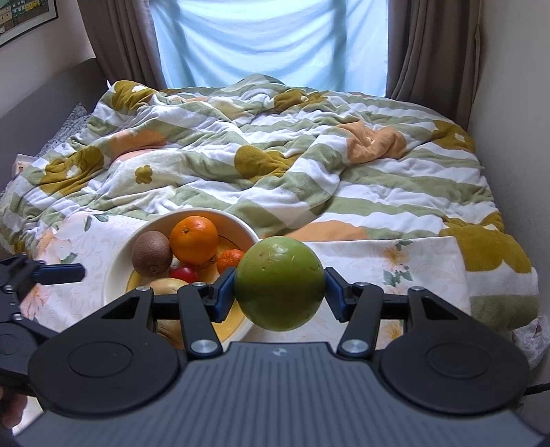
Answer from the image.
Depth reading at point x=305, y=30? (in cm) Roughly is fine. Leave out the unit. -> 106
Depth reading at point x=359, y=16? (in cm) Roughly is fine. Leave out the unit. -> 94
Depth reading at point x=437, y=153? (in cm) Roughly is fine. Leave out the unit. -> 68
Depth reading at point x=314, y=290? (in cm) Roughly is fine. Leave out the unit. -> 12
Depth reading at point x=496, y=231? (in cm) Roughly is fine. Leave out the unit. -> 37
